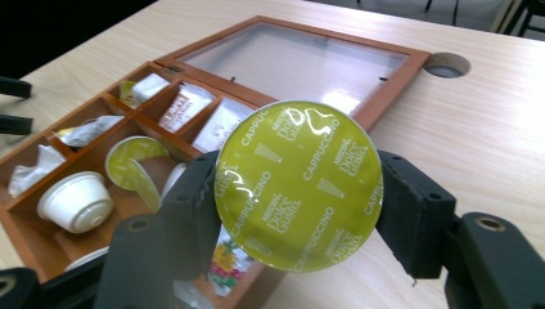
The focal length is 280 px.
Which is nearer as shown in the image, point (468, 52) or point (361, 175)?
point (361, 175)

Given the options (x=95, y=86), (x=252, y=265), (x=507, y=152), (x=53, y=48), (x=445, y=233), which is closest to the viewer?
(x=445, y=233)

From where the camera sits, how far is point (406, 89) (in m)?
0.30

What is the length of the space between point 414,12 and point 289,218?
1.91 m

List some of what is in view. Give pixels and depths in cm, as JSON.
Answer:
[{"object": "wooden compartment box", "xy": [393, 95], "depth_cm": 25.1}]

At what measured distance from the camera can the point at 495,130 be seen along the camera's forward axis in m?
0.25

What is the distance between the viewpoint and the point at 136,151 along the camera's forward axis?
0.25 meters

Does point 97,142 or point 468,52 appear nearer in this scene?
point 97,142

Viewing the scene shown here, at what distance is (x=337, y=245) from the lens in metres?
0.08

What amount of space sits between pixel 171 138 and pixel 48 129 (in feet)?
0.46

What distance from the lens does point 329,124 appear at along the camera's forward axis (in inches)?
3.32

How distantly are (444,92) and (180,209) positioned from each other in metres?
0.31

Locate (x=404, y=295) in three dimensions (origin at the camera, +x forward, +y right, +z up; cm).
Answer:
(18.4, 8.8, -9.3)

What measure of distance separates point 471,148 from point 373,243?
0.13m

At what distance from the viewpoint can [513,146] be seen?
239 millimetres

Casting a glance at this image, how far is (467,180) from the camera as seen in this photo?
0.742 feet

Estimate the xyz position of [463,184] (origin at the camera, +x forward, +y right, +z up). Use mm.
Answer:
(225, 156, -24)

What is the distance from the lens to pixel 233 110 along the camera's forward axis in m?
0.25
